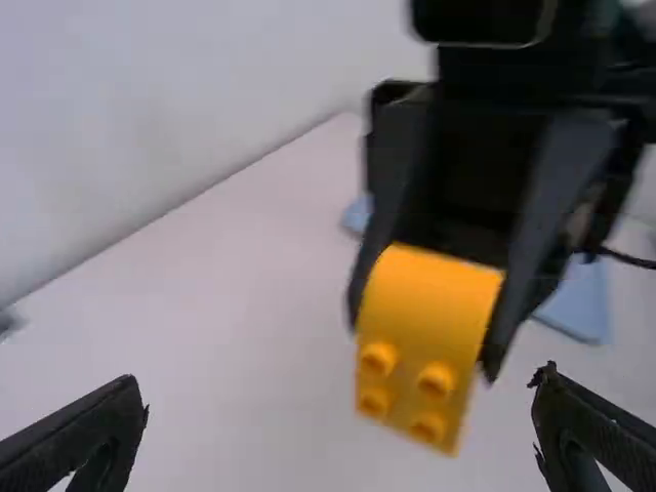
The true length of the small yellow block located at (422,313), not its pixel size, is 4.9 cm.
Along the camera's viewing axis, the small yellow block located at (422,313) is 9.7 cm out.
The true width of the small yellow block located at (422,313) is 3.0 cm.
